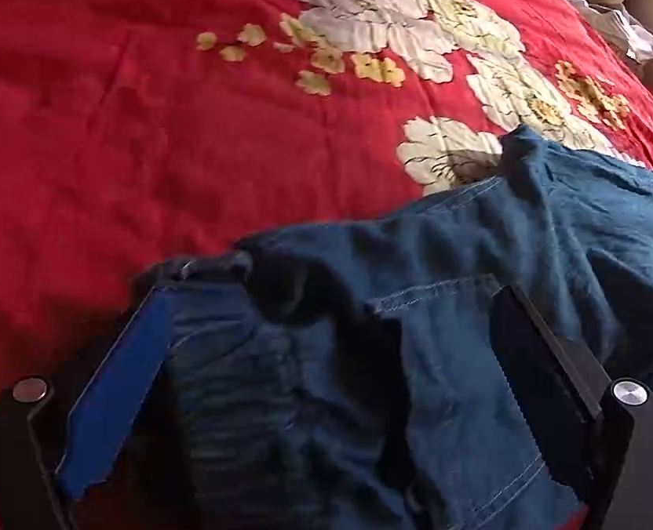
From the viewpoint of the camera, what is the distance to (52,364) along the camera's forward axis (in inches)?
6.19

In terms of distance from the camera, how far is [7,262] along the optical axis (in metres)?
0.165

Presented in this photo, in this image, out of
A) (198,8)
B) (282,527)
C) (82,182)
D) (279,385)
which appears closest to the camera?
(282,527)

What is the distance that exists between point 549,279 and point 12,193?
0.267 metres

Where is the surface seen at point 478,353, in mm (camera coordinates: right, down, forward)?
(65, 40, 201)

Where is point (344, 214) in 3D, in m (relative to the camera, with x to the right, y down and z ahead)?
(0.009, -0.026, 0.249)

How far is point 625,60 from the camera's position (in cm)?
128.3

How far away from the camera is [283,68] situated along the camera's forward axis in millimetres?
297

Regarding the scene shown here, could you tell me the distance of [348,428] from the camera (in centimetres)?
17.1

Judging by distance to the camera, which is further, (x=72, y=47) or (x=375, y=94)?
(x=375, y=94)

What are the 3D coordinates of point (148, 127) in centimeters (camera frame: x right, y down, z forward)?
(-9.5, -7.0, 23.7)

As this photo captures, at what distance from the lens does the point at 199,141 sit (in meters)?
0.243

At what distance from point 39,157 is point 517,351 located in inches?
8.59

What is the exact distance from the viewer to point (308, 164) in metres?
0.261

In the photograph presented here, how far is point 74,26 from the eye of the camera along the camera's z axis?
0.811ft

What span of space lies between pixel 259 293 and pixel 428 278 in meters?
0.074

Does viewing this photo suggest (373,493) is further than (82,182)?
No

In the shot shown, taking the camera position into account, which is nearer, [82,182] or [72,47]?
[82,182]

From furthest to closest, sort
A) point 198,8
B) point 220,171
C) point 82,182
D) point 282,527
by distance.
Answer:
point 198,8 → point 220,171 → point 82,182 → point 282,527

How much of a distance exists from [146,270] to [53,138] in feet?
0.297

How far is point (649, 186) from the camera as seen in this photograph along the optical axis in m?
0.364

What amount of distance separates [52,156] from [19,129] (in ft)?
0.092

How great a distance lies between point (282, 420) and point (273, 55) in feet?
0.783
